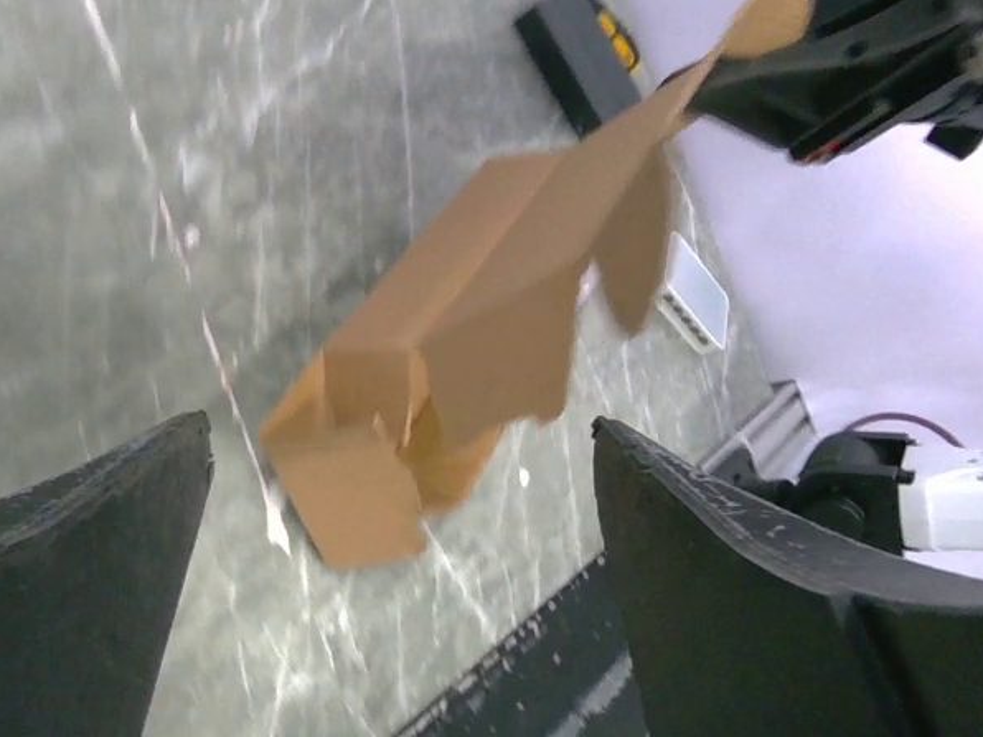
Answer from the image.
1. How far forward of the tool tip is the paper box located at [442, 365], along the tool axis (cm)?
8.0 cm along the approach axis.
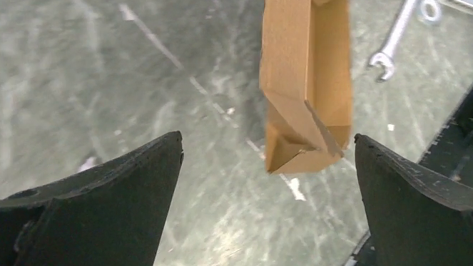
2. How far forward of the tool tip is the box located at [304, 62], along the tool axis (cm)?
6.2 cm along the approach axis.
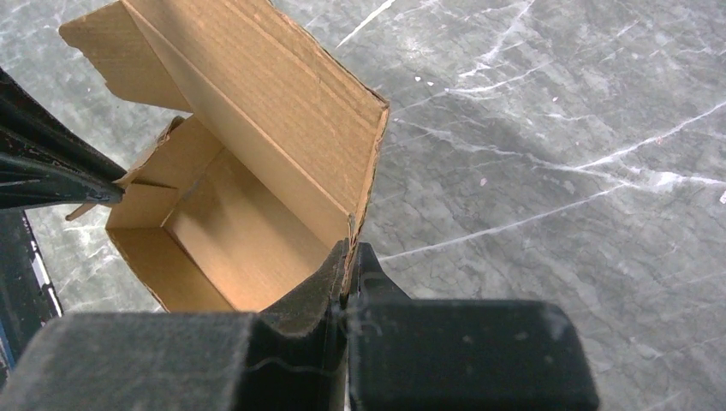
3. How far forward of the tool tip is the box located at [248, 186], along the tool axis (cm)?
11.7 cm along the approach axis.
